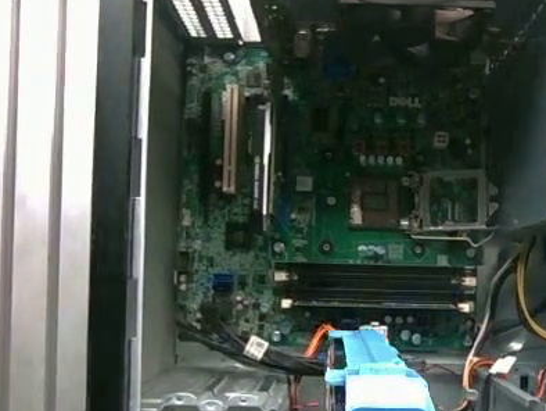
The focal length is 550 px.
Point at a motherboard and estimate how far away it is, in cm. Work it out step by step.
Position in the image: (338, 193)
Opposite edges: (182, 192), (494, 212)
Size in pixels = √((494 - 182)² + (212 - 192)²) = 313 px
Real size ≈ 24.9 cm
Distance from the camera = focal length · real size / size in pixels = 550 · 24.9 / 313 = 43.8 cm
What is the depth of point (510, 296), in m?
0.459
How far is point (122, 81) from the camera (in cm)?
29.1
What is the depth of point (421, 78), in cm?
45.5
